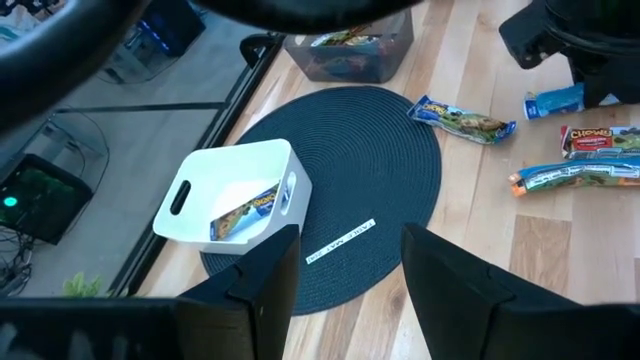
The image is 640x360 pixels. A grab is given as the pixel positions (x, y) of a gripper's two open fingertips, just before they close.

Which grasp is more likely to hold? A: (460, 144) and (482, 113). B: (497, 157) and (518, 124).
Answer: A

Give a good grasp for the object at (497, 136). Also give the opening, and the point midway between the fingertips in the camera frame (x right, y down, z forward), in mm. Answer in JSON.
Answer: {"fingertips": [[442, 138], [464, 107]], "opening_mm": 55, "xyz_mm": [172, -79, 422]}

